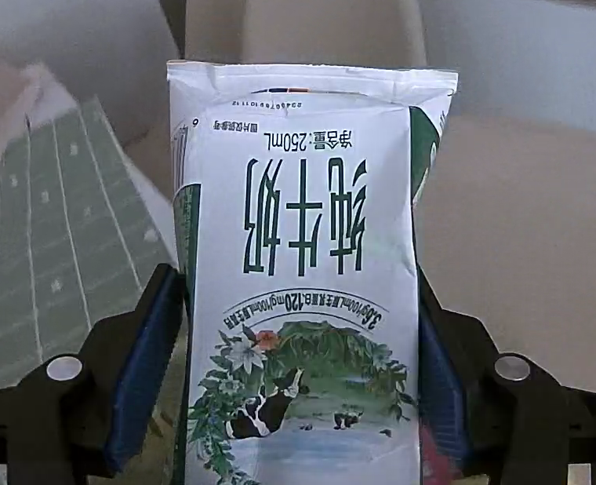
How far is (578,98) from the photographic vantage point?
70.7 cm

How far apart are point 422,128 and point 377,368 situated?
2.17 inches

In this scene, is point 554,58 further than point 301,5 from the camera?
No

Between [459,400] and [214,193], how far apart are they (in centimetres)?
6.7

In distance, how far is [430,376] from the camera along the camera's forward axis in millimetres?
92

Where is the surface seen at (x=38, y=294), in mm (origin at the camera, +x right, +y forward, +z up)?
(-233, 394, -56)

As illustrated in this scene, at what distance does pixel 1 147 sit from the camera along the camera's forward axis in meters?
0.703

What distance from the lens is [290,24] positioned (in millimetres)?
868

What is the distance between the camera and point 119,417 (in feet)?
0.246

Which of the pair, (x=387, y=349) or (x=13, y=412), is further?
(x=387, y=349)

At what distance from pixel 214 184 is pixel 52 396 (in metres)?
0.058

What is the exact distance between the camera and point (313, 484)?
8.8 centimetres

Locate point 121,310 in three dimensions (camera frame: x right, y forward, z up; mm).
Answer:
(-134, 356, -56)

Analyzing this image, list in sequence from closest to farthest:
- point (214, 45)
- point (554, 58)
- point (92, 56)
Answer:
point (554, 58)
point (214, 45)
point (92, 56)

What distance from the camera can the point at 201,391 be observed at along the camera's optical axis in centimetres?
9.6

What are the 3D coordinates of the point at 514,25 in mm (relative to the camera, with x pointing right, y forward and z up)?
(383, 723, 362)

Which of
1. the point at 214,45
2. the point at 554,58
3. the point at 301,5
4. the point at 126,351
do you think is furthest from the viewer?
the point at 214,45

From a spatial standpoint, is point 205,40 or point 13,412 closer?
point 13,412

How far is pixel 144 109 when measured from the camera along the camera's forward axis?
2.332 metres

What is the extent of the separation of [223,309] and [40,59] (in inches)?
91.62

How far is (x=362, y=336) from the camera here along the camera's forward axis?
9.9cm

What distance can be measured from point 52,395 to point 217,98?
7.6 centimetres

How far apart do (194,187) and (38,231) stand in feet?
1.478
